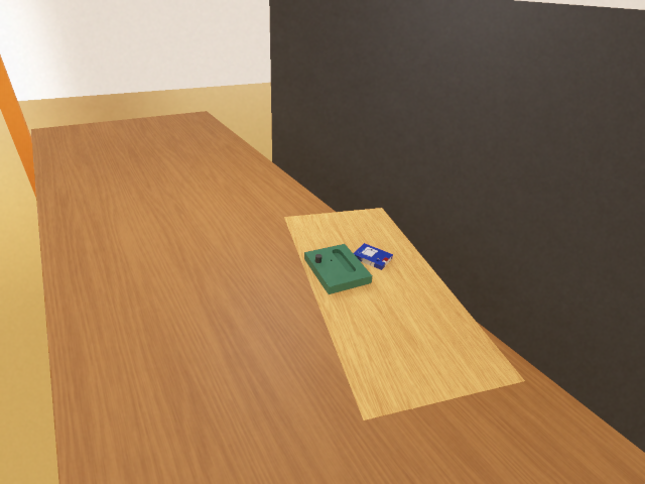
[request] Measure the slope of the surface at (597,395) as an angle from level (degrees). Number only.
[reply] 90
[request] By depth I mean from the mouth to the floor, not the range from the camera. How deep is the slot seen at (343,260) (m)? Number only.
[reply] 0.011
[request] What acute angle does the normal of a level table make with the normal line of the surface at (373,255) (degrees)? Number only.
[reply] 1
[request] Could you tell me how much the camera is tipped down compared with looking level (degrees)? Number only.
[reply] 34
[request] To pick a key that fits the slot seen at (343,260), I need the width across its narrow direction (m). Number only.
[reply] 0.022
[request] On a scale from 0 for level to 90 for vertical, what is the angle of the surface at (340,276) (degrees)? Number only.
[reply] 0
